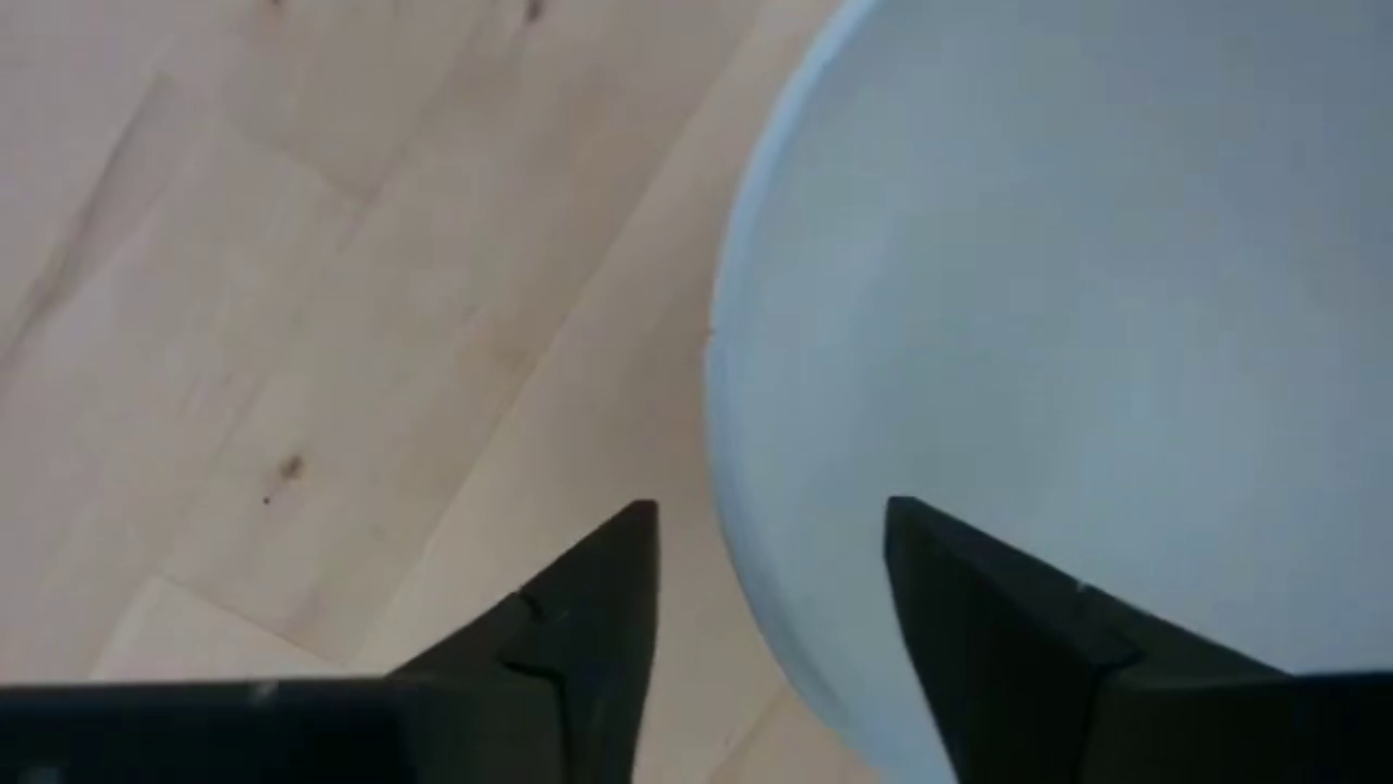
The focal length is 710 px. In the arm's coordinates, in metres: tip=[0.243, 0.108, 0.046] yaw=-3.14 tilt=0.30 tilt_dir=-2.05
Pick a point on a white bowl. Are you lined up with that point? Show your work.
White bowl: pixel (1056, 284)
Where the gripper would land: (751, 505)
Error right in the picture: about 0.071 m
Error up in the picture: about 0.041 m
Picture right, in the arm's axes = (cos(yaw), sin(yaw)) = (cos(-3.14), sin(-3.14)) = (-1.000, -0.002)
Picture up, in the arm's axes = (-sin(yaw), cos(yaw)) = (0.002, -1.000)
Move = error right * picture right + error up * picture up = 0.071 * (-1.000, -0.002) + 0.041 * (0.002, -1.000) = (-0.071, -0.041) m
New position = tip + move = (0.243, 0.108) + (-0.071, -0.041) = (0.172, 0.067) m
Length of the move = sqrt((-0.071)^2 + (-0.041)^2) = 0.082 m
Lined up (within 0.02 m)? 0.082 >= 0.02, so no
